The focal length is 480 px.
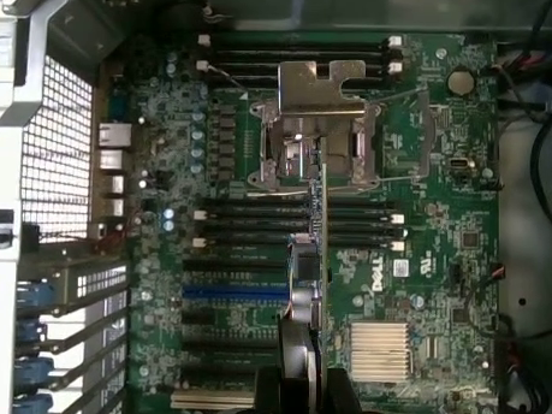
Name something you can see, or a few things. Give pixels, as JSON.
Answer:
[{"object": "gpu", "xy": [318, 222]}, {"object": "silver processor socket", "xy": [312, 129]}]

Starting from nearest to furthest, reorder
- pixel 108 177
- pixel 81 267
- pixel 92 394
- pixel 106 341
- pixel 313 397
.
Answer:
pixel 313 397
pixel 81 267
pixel 92 394
pixel 106 341
pixel 108 177

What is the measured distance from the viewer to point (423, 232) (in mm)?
369

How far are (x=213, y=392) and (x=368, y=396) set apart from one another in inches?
4.68

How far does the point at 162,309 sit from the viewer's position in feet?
1.221

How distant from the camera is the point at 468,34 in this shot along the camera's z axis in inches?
14.76

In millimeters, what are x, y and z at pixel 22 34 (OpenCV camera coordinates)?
(-134, -91, 243)

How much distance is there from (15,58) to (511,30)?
34.9 cm

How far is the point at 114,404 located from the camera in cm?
34.6

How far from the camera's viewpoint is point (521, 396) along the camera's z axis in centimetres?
36.4

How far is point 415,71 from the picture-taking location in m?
0.375

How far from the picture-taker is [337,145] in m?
0.371

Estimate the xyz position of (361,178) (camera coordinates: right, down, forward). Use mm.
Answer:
(66, -22, 367)

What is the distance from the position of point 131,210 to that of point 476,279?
0.274m

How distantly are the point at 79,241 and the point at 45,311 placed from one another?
6.9cm

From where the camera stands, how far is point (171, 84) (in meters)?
0.378

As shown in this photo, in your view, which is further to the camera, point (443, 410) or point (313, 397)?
point (443, 410)

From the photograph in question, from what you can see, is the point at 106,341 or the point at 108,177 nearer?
the point at 106,341
